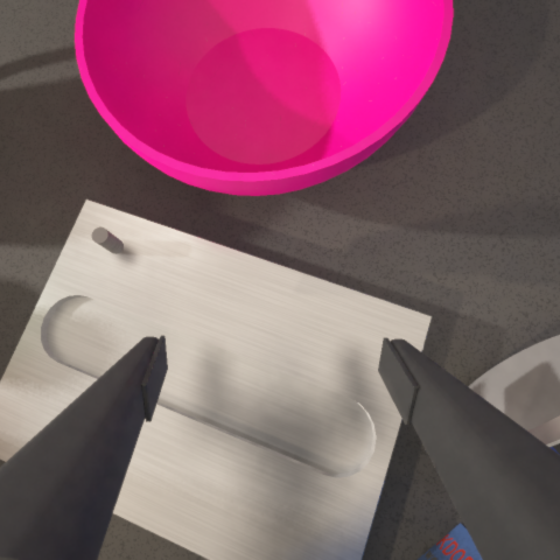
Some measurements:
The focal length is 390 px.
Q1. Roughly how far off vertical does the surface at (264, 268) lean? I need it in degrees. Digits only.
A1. 90

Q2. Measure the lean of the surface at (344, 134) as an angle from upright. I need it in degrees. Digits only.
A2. 49

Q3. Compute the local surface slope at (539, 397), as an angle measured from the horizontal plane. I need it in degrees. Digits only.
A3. 90

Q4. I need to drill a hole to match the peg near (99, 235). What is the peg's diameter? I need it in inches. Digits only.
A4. 0.3

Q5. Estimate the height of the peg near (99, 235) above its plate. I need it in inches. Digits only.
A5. 0.8

